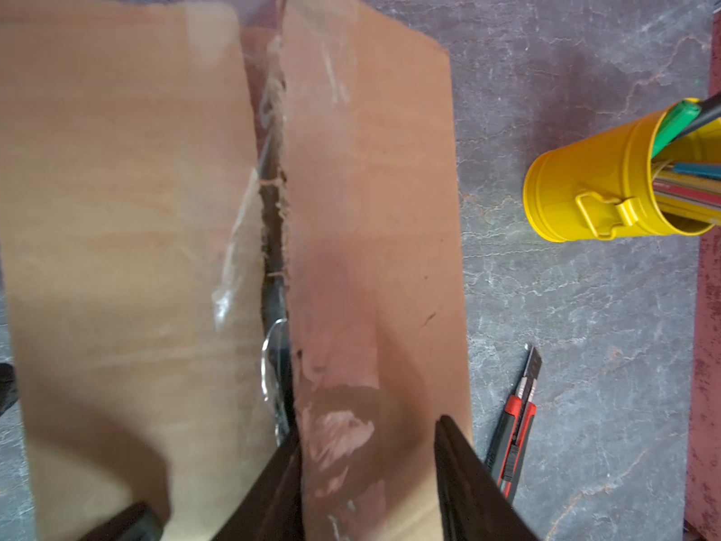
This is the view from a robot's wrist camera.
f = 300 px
Point (115, 156) and point (695, 19): how much farther off is the second one? Measure in centimeters. Tell me briefly. Answer: My estimate is 28.6 centimetres.
Between point (146, 231) and point (577, 146), how much farther out is the latter? Measure in centimeters. Tell me briefly. Answer: Estimated 18.6 centimetres.
quick q: point (705, 443) farther from cam than point (201, 194)? Answer yes or no. Answer: Yes.
From the camera, how far is point (473, 514)? Measure in centimeters. Tell me briefly. Answer: Roughly 6.3 centimetres from the viewpoint.
Kindly provide the distance between point (146, 231) and point (473, 514). Measure in centimeters. Tell me briefly. Answer: Approximately 10.0 centimetres.
